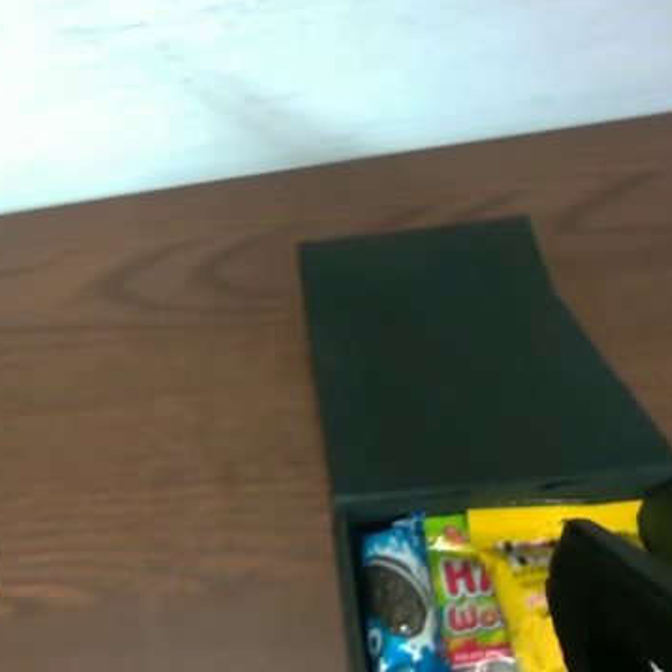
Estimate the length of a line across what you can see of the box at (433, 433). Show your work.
Physical size ≈ 20.1 cm
Opposite edges: (326, 459), (626, 389)
Apparent size = sqrt((626 - 326)^2 + (459 - 389)^2) = 308 px
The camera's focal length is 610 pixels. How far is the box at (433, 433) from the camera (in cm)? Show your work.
Depth = focal length * physical size / apparent size = 610 * 20.1 / 308 = 39.8 cm
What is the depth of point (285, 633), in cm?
39.7
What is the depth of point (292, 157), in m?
0.588
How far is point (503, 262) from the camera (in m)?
0.504
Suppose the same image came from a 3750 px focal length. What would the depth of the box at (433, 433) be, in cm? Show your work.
Depth = focal length * physical size / apparent size = 3750 * 20.1 / 308 = 244.7 cm
